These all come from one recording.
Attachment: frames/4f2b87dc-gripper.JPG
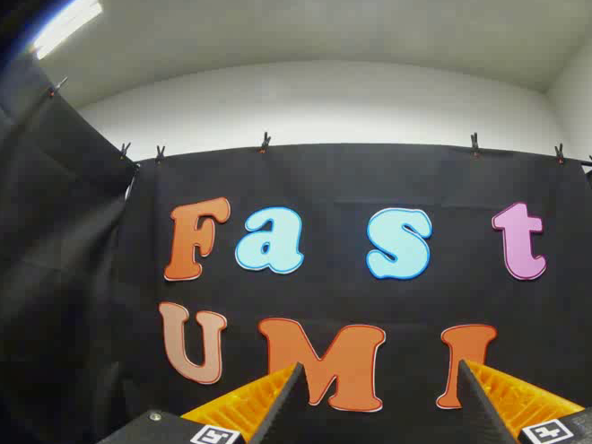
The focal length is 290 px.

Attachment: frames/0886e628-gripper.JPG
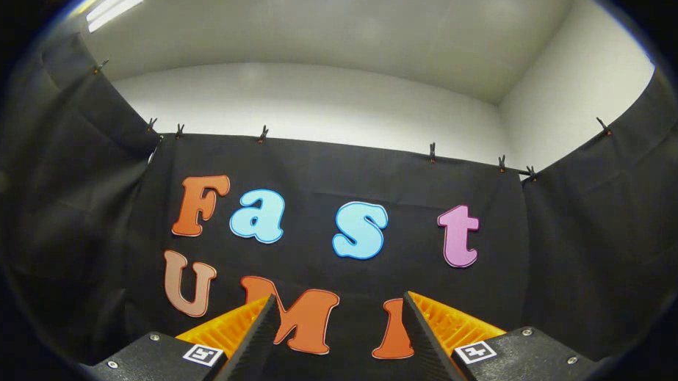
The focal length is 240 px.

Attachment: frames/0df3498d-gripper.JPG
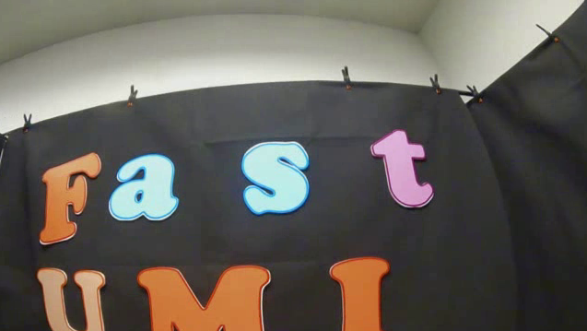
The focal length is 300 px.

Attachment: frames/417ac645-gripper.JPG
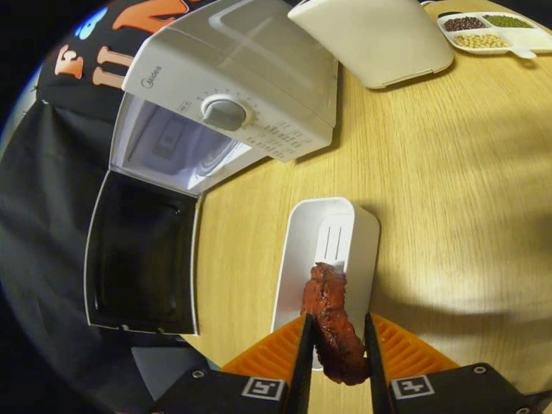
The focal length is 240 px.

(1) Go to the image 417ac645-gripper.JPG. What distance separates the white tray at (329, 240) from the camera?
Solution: 0.223 m, roughly.
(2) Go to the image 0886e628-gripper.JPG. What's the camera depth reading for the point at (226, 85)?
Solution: The depth is 2.172 m.
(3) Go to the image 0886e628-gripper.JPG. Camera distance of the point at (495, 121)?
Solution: Close to 2.061 m.
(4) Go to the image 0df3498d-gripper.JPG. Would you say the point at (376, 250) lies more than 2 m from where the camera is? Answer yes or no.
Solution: no
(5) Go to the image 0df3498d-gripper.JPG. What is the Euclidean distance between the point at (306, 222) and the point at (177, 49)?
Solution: roughly 2.008 m
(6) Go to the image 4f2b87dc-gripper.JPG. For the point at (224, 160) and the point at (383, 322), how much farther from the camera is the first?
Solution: The point at (224, 160) sits 0.461 m further back.
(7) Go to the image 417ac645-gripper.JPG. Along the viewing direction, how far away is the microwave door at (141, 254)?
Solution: The depth is 0.423 m.
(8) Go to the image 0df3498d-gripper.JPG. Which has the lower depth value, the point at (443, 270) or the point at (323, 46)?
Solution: Pretty sure it's the point at (443, 270).
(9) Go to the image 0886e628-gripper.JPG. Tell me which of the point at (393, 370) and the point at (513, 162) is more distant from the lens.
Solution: the point at (513, 162)
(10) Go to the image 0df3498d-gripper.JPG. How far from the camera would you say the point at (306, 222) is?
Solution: 0.729 m.
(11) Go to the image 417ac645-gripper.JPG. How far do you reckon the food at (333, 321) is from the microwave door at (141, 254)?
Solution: I'd say 0.433 m.
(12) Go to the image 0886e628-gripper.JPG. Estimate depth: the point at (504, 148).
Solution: Somewhere near 1.900 m.
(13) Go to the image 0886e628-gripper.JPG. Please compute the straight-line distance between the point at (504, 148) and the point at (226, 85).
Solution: Best guess: 2.952 m.
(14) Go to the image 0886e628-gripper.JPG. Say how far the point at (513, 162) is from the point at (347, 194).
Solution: Roughly 1.912 m.
